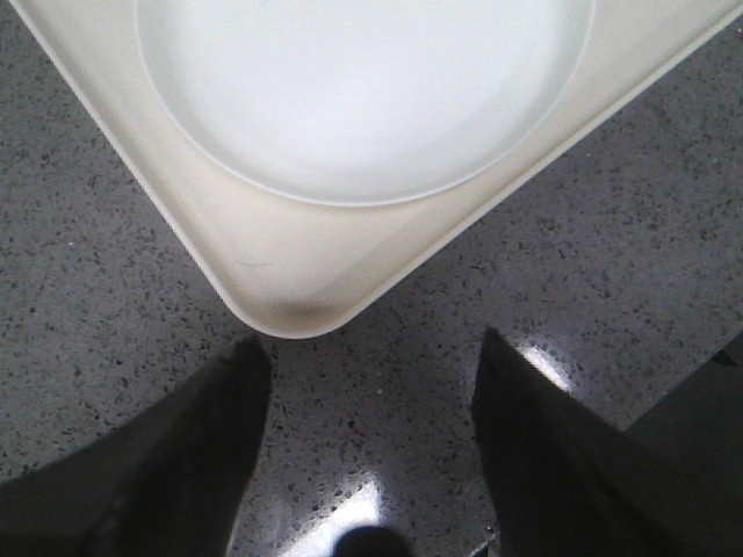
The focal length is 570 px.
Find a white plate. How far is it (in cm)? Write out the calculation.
Pixel: (329, 101)
Edges: (164, 102), (554, 102)
Size in pixels = 554 - 164 = 390 px
Real size ≈ 15.8 cm
Distance from the camera = focal length × real size / size in pixels = 570 × 15.8 / 390 = 23.1 cm
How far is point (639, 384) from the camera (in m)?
0.21
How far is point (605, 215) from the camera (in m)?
0.23
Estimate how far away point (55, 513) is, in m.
0.06
